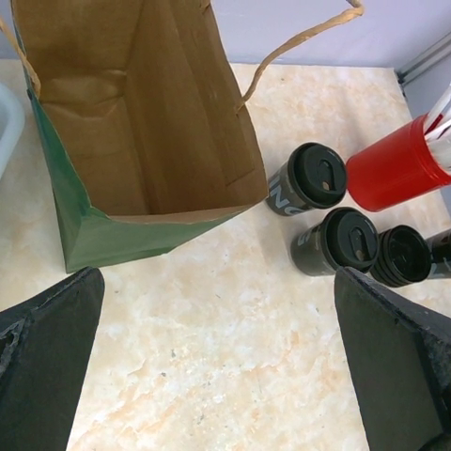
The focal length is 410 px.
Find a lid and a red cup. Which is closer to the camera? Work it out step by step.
Lid: pixel (352, 243), depth ≈ 50.4 cm
Red cup: pixel (394, 171), depth ≈ 60.0 cm
Comparison: 50.4 < 60.0
Closer: lid
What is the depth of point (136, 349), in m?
0.462
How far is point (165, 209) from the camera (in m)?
0.440
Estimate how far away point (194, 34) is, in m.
0.285
